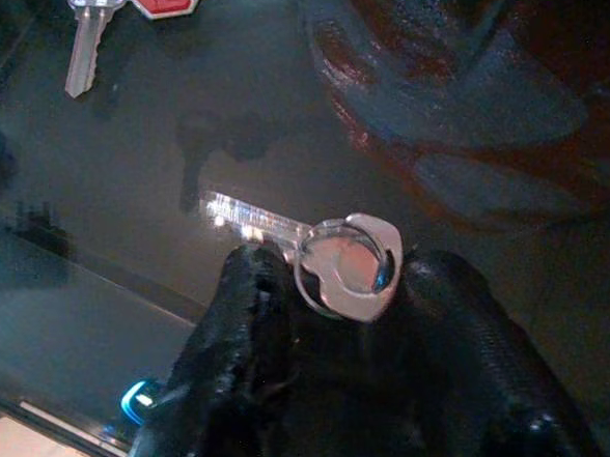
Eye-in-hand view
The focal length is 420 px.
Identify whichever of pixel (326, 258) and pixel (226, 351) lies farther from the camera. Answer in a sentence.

I think pixel (326, 258).

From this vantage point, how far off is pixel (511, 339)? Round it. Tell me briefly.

7 centimetres from the camera.

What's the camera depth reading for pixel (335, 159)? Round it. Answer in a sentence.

It's about 12 centimetres away.

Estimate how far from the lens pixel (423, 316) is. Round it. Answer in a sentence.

I'd say 8 centimetres.

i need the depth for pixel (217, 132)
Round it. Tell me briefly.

Close to 12 centimetres.

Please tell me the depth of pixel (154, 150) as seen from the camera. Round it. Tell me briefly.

Looks like 12 centimetres.

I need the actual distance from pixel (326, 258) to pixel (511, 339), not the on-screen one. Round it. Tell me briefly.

4 centimetres or so.

